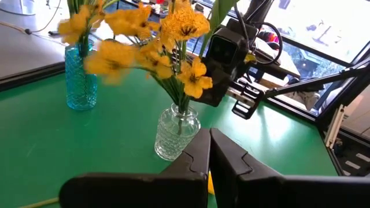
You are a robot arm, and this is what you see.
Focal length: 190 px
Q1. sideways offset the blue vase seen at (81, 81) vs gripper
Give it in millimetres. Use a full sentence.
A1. For the fingers to line up with the blue vase seen at (81, 81), the hand should shift 206 millimetres to the left.

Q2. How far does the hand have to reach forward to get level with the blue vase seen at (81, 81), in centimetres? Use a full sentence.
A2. Moving straight along its axis, the tool tip reaches the level of the blue vase seen at (81, 81) after 24 centimetres.

